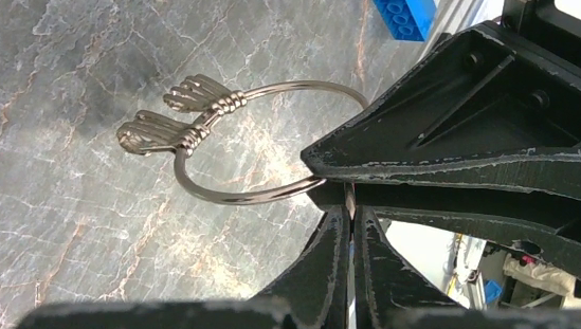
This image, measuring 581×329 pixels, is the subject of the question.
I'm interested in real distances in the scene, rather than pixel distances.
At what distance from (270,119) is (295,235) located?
104 millimetres

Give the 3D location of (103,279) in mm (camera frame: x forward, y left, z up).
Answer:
(243, 91, -57)

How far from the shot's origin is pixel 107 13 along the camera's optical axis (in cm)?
21.6

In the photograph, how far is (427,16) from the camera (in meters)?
0.407

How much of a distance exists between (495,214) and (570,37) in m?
0.066

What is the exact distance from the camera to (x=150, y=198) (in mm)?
255

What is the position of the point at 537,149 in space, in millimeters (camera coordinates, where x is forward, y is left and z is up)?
(127, -73, 4)

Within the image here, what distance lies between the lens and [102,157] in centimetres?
22.9

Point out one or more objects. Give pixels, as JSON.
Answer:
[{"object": "keyring", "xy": [267, 144]}]

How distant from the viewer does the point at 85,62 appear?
0.213 metres

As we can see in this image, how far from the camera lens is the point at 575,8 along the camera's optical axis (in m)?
0.621

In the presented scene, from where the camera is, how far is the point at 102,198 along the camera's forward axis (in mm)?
234

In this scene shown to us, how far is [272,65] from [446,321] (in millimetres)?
286

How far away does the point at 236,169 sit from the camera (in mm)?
301

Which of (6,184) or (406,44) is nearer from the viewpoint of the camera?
(6,184)

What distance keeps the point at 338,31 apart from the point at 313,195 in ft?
0.725

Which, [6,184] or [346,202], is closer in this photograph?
[346,202]

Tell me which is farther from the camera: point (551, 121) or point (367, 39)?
point (367, 39)
